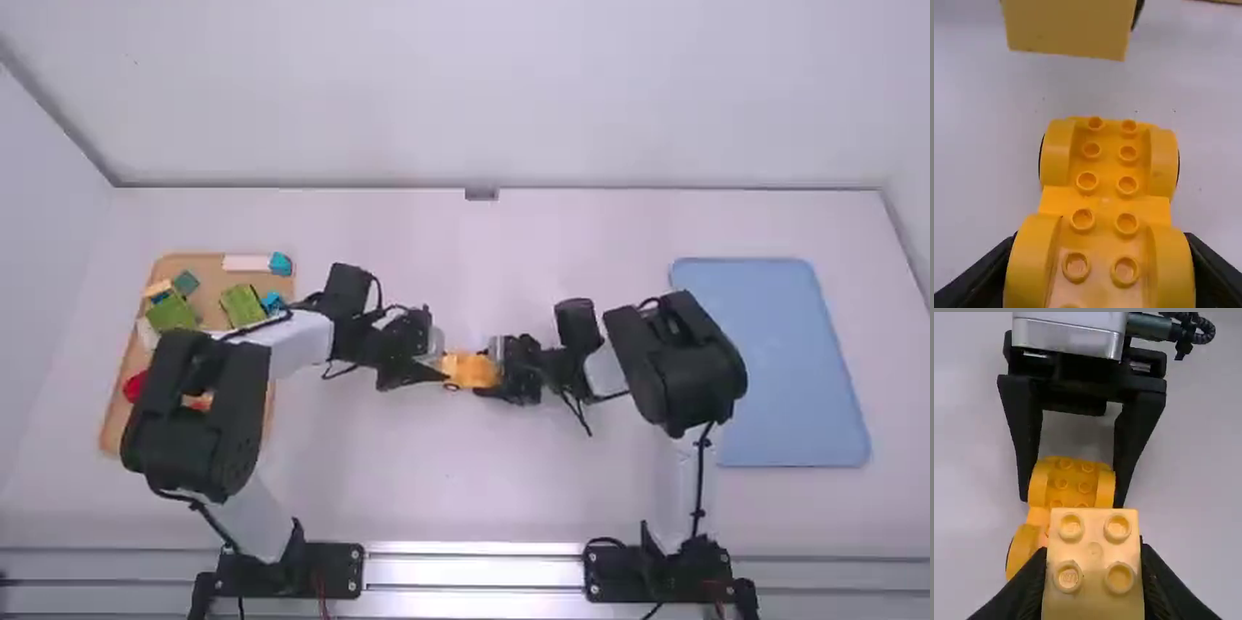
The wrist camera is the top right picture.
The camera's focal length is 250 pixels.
[request] Sideways distance, fingertips to the brick at (1066, 29)? No need to be exact. Spell it out.
[reply] One centimetre to the left
